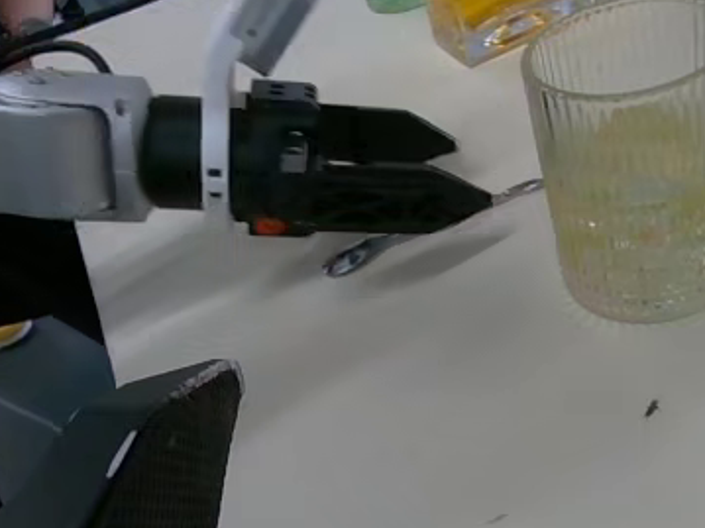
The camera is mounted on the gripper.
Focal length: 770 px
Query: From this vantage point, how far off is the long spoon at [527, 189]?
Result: 14.0 inches.
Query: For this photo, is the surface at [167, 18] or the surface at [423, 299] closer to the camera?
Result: The surface at [423, 299].
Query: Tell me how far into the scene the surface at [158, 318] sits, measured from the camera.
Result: 14.6 inches.
